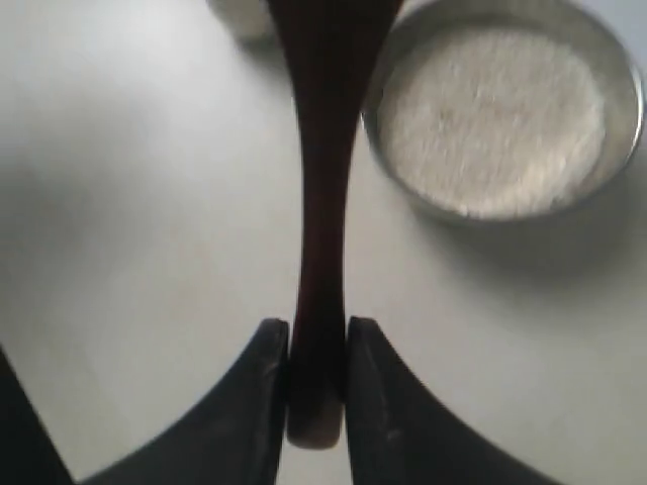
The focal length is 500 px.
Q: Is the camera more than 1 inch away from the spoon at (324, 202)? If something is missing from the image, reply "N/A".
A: yes
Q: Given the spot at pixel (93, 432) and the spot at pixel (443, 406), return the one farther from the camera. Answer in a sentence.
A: Of the spot at pixel (93, 432) and the spot at pixel (443, 406), the more remote from the camera is the spot at pixel (93, 432).
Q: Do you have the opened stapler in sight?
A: no
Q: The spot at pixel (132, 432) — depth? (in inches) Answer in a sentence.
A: The distance from the camera to the spot at pixel (132, 432) is 11.8 inches.
